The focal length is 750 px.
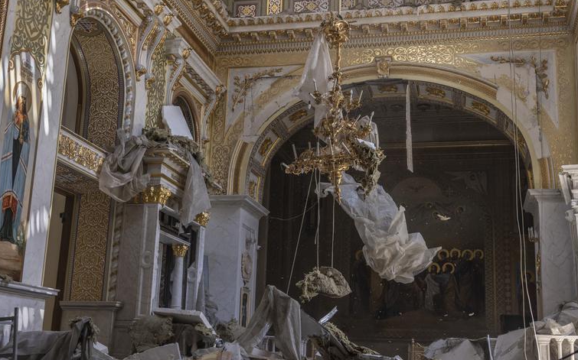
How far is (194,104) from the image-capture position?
45.0ft

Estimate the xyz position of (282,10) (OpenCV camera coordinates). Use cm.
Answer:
(-13, -324, 1440)

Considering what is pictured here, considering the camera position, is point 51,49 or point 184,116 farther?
point 184,116

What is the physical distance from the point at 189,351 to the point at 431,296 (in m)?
10.4

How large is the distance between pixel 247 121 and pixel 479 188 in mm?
7133

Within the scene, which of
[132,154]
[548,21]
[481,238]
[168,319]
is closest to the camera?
[168,319]

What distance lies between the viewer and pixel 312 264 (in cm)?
1901

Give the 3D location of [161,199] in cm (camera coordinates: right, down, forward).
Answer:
(-184, 28, 1098)

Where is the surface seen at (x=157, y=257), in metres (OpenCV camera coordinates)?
(-1.89, 1.12, 10.87)

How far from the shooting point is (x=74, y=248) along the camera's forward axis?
433 inches

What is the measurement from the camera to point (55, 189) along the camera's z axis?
10.8 meters

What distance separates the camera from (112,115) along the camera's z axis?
11.2 meters

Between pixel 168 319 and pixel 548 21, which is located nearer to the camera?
pixel 168 319

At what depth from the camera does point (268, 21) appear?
46.2 ft

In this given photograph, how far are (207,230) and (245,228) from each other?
2.37 feet

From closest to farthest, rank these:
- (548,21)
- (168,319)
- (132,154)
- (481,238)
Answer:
(168,319)
(132,154)
(548,21)
(481,238)

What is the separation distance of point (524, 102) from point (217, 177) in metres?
5.69

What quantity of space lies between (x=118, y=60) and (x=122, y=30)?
43cm

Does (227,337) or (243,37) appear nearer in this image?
(227,337)

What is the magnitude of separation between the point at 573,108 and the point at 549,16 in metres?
1.69

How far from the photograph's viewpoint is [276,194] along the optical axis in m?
18.8

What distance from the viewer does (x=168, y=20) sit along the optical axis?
12163 mm

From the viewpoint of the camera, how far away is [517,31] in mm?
13373
